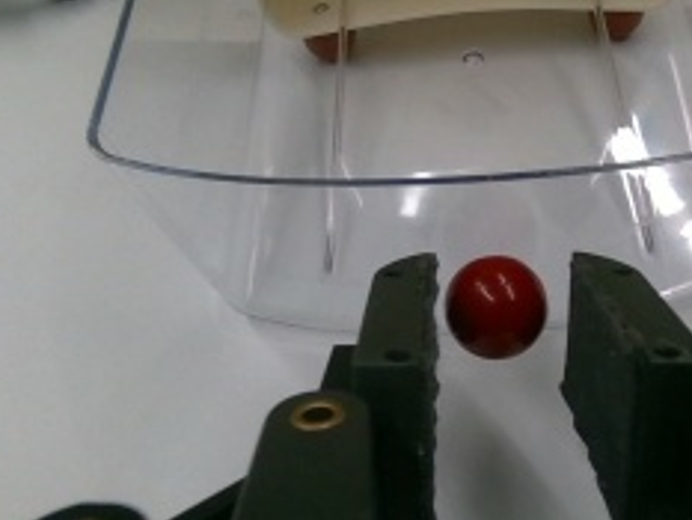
### What's the camera's distance to the red ball knob?
(A) 0.05 m (B) 0.09 m
B

